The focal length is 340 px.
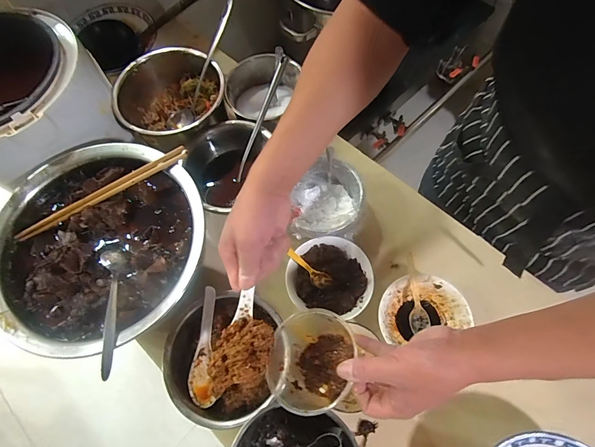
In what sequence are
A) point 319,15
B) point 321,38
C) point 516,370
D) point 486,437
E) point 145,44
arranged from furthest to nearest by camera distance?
point 319,15 → point 145,44 → point 486,437 → point 321,38 → point 516,370

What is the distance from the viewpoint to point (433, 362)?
0.315 metres

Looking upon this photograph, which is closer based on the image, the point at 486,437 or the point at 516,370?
the point at 516,370

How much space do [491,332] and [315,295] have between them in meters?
0.259

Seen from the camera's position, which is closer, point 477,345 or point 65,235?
point 477,345

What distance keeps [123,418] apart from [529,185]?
134.4 centimetres

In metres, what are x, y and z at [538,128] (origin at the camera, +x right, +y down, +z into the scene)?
(0.246, -0.097, 0.349)

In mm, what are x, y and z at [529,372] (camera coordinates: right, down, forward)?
(204, 131, 301)

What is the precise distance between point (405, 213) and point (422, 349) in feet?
1.065

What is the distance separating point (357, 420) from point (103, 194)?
19.10 inches

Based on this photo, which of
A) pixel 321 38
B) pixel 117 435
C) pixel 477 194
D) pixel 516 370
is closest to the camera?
pixel 516 370

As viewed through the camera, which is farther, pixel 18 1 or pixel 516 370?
pixel 18 1

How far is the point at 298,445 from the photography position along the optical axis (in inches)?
18.66

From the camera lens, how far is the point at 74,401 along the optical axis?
45.27 inches

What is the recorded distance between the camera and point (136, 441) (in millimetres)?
1140

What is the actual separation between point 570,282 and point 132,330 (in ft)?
2.311

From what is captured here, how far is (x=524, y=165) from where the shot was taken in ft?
1.367

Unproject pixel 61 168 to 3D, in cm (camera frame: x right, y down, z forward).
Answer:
(-34.4, -8.0, 50.0)

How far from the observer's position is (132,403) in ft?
3.834

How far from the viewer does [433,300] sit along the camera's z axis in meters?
0.544

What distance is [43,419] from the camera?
1.125 metres

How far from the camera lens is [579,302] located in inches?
12.62

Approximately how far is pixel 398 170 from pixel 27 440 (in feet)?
4.875
